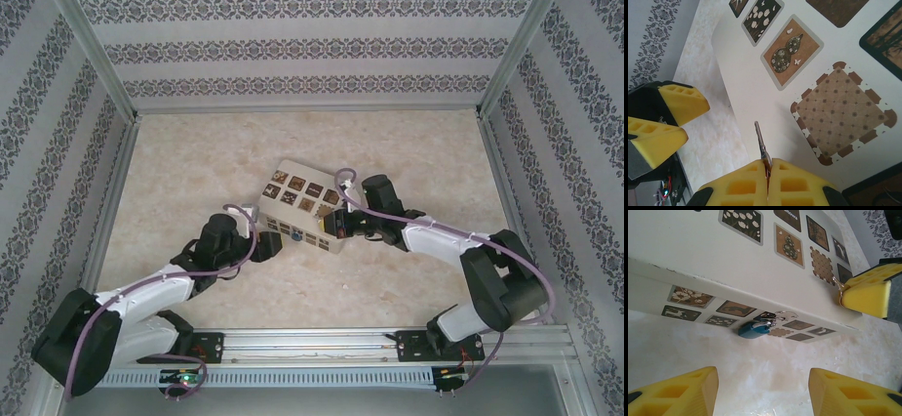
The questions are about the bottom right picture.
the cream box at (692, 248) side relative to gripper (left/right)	left
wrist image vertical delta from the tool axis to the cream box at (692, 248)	up 6.4 cm
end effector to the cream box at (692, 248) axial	3.6 cm
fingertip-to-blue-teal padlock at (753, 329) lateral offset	left 1.0 cm
